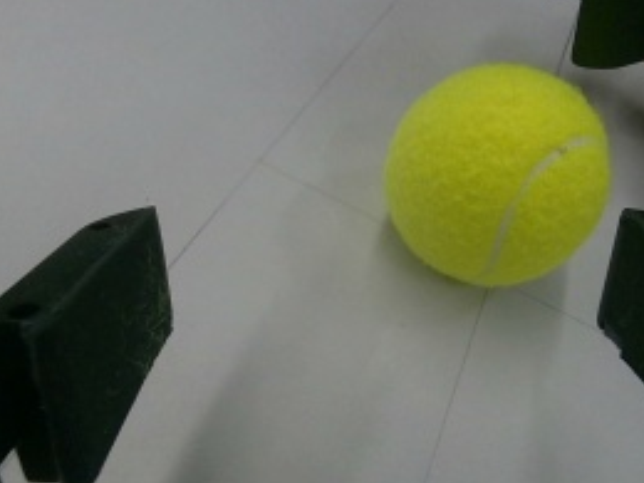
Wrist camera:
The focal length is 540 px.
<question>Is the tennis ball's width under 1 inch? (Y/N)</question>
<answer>N</answer>
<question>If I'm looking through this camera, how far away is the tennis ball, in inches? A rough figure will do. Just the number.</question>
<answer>5</answer>
